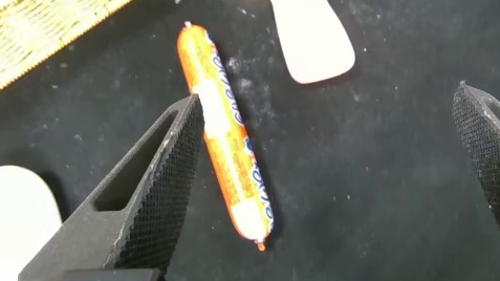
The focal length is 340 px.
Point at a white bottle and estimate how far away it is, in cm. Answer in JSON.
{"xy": [320, 56], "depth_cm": 26.4}
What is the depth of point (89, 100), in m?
0.254
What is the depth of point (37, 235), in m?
0.207
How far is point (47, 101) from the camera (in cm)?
25.0
